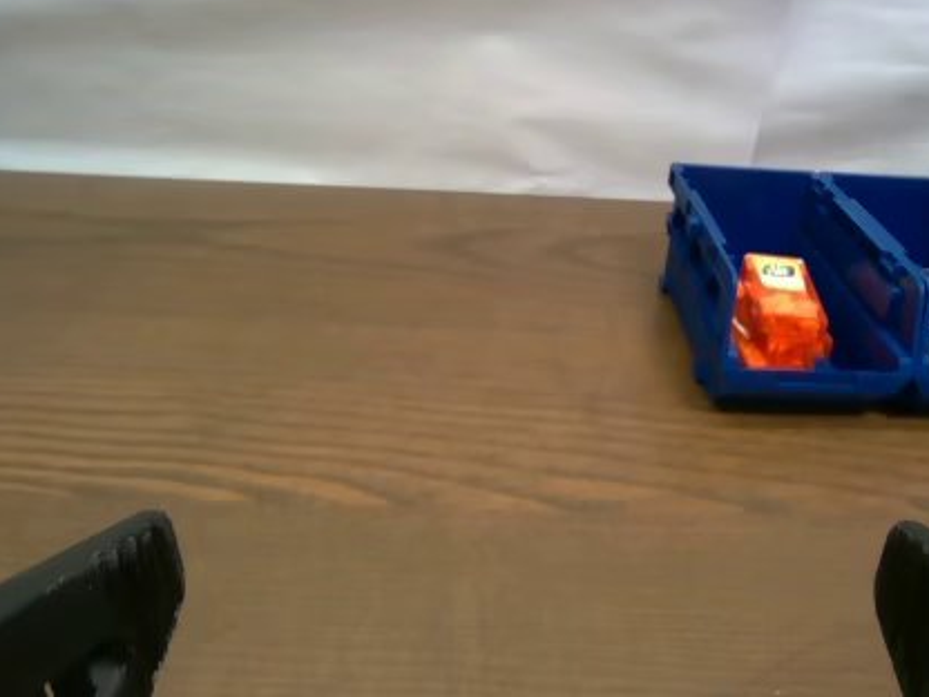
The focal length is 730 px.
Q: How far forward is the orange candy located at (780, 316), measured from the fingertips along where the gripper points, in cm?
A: Something like 28.6cm.
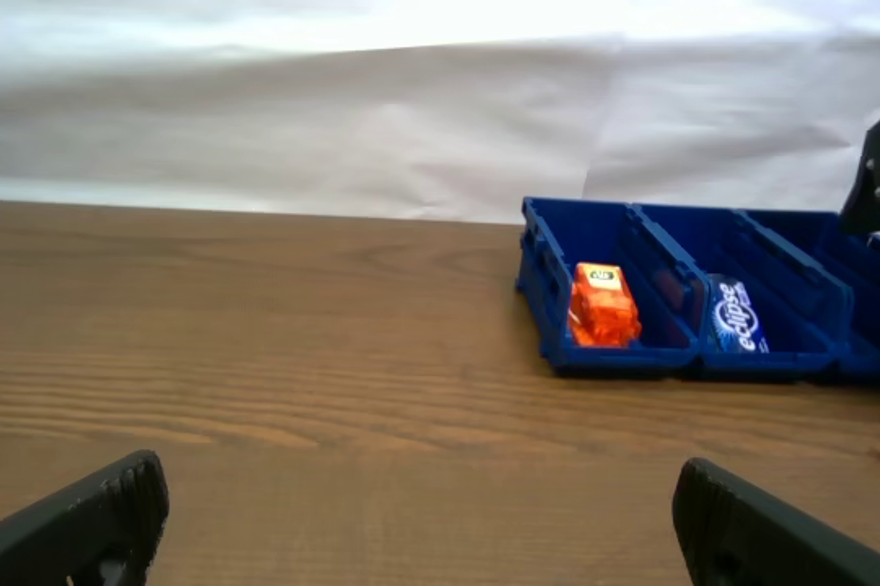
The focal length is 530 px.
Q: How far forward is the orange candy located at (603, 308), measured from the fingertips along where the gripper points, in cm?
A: Something like 28.6cm.
